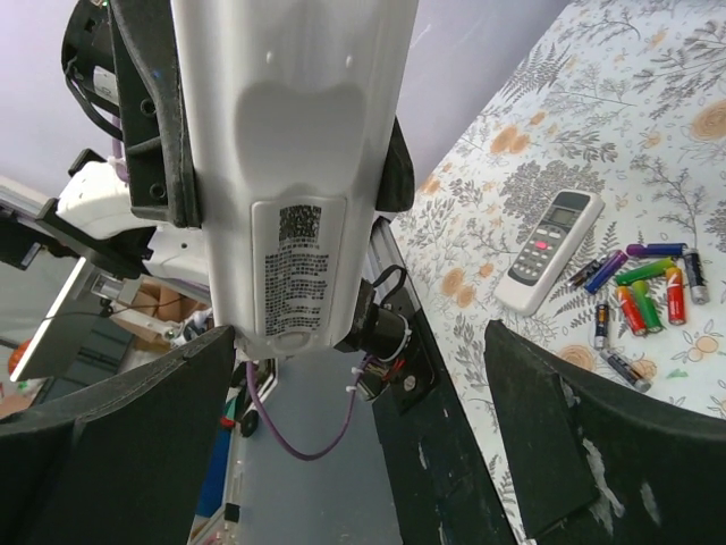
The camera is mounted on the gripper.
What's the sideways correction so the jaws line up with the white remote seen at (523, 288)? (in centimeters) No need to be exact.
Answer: 16 centimeters to the right.
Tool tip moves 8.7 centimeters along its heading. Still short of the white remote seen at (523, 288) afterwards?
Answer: Yes.
